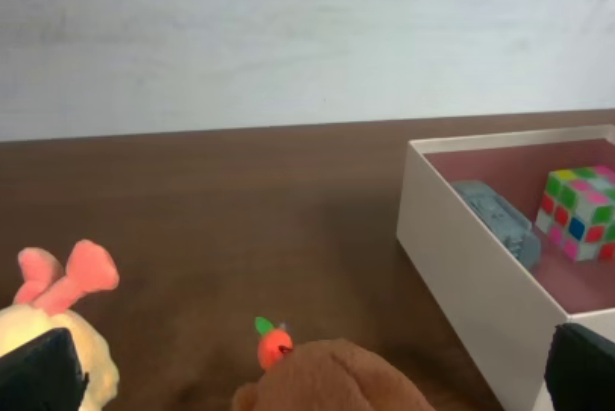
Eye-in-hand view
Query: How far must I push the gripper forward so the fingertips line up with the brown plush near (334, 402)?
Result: About 0.060 metres
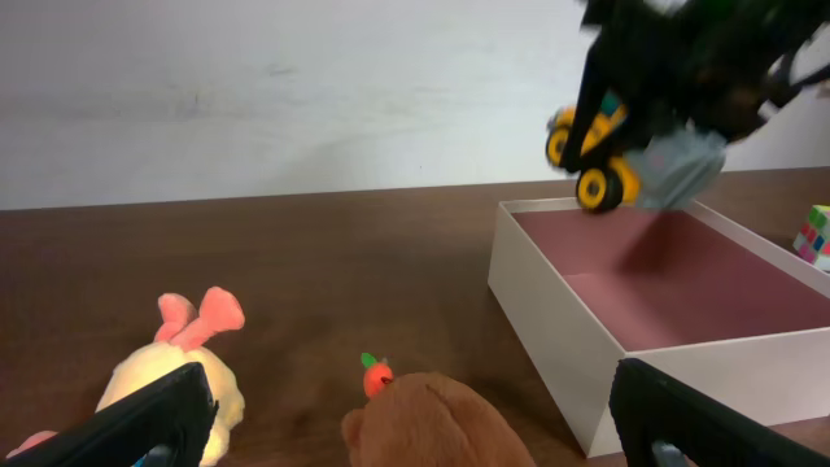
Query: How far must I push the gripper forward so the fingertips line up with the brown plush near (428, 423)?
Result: About 0.061 metres
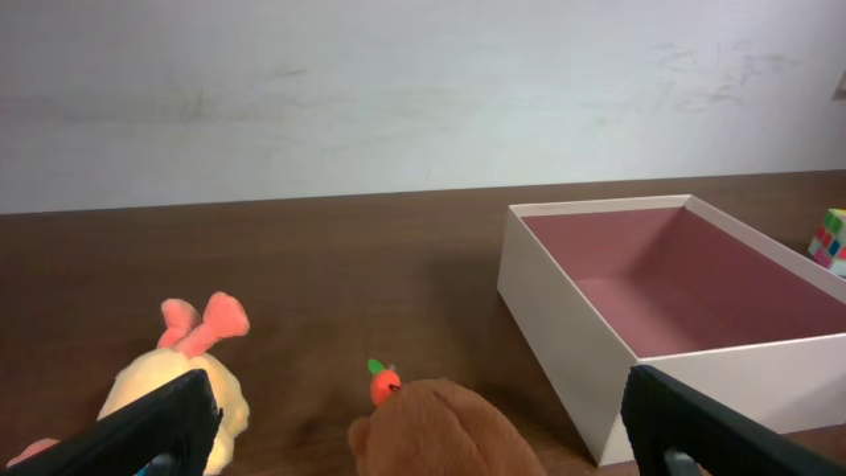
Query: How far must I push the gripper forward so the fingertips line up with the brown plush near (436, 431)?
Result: About 0.061 metres
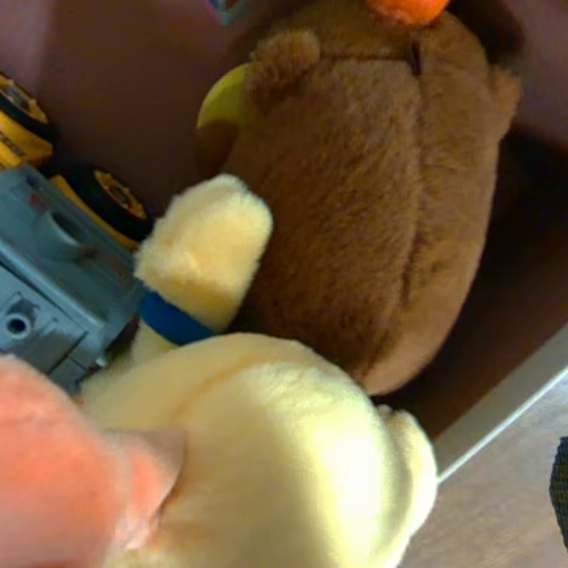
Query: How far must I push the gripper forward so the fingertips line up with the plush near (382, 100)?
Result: About 0.051 metres
